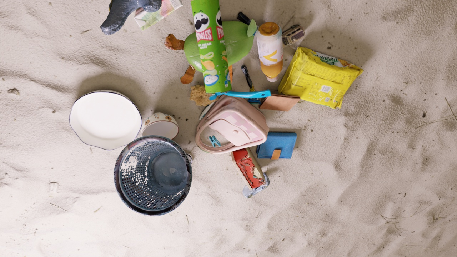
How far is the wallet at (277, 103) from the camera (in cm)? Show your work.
Edges: (259, 107), (300, 98)
True span parallel to the image plane ≈ 13.2 cm
Span in the image = √((300 - 259)² + (107 - 98)²) = 42 px
Focal length ≈ 330 px
Depth = focal length × true span / span in the image = 330 × 13.2 / 42 = 103.7 cm
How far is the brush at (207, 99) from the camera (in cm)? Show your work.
Edges: (190, 95), (270, 95)
True span parallel to the image plane ≈ 23.3 cm
Span in the image = 270 - 190 = 80 px
Depth = focal length × true span / span in the image = 330 × 23.3 / 80 = 96.1 cm
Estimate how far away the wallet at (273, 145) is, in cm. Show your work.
Edges: (257, 146), (294, 146)
True span parallel to the image plane ≈ 13.4 cm
Span in the image = 294 - 257 = 37 px
Depth = focal length × true span / span in the image = 330 × 13.4 / 37 = 119.5 cm
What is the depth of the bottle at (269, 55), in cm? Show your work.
Edges: (268, 22), (271, 82)
True span parallel to the image plane ≈ 17.1 cm
Span in the image = √((271 - 268)² + (82 - 22)²) = 60 px
Depth = focal length × true span / span in the image = 330 × 17.1 / 60 = 94.1 cm
